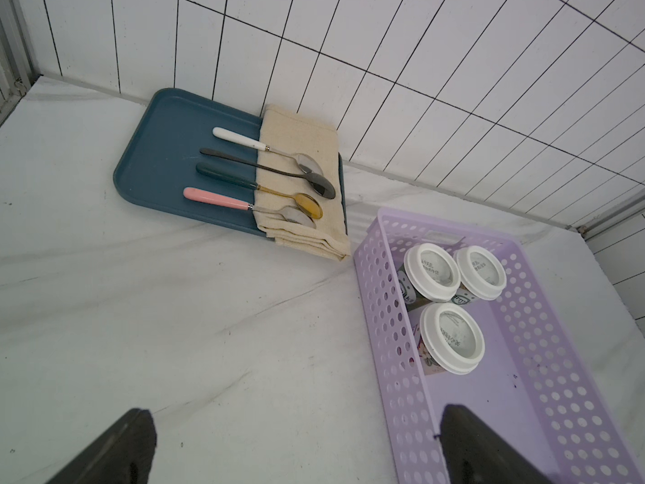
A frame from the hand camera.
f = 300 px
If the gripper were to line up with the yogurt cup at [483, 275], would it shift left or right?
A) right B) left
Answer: A
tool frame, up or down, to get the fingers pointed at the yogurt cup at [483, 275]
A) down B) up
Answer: A
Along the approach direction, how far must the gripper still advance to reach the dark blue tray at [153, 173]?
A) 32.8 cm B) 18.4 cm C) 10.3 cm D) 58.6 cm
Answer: A
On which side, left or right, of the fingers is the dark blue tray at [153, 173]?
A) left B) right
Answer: A
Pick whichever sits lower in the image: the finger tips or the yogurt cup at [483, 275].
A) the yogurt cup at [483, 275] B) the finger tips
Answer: B
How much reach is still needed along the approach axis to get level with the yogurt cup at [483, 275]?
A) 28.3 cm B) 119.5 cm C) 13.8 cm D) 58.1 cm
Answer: A
